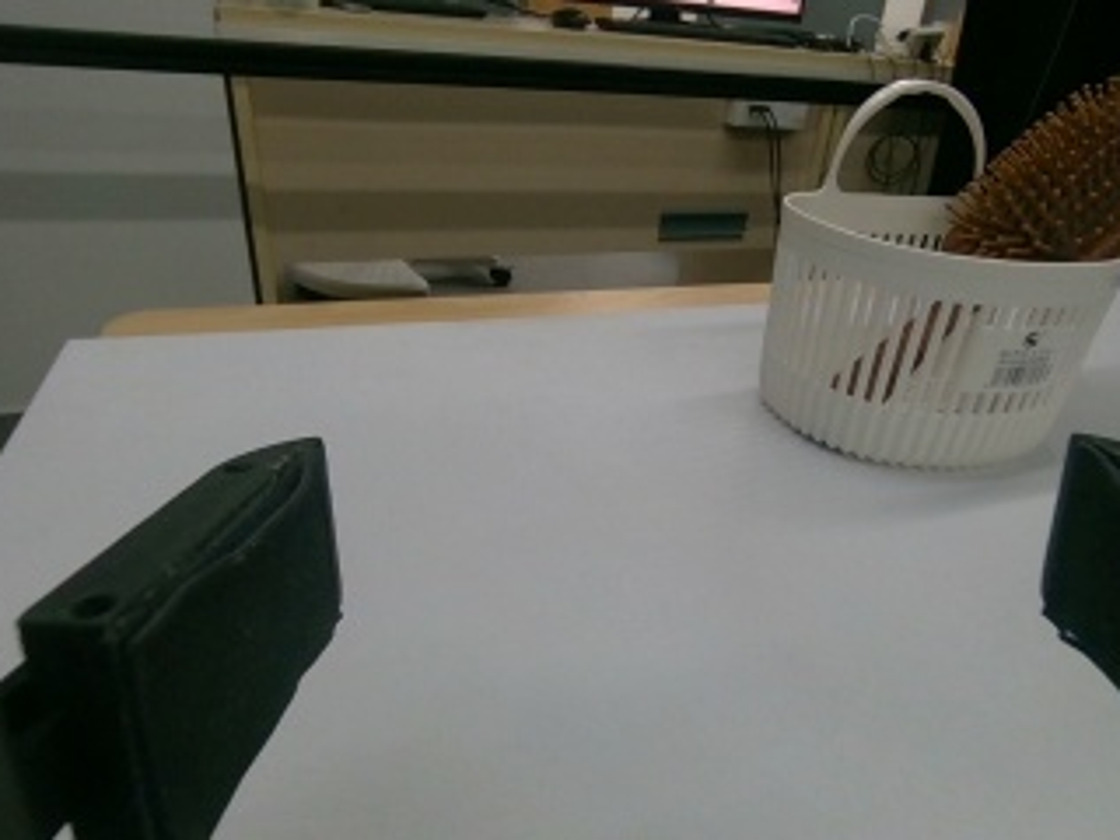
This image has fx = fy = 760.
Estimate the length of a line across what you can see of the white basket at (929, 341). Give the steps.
True size ≈ 15.9 cm
Edges: (792, 193), (1060, 407)
Apparent size = sqrt((1060 - 792)^2 + (407 - 193)^2) = 343 px
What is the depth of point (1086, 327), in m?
0.327
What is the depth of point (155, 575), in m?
0.062
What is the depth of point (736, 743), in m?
0.210
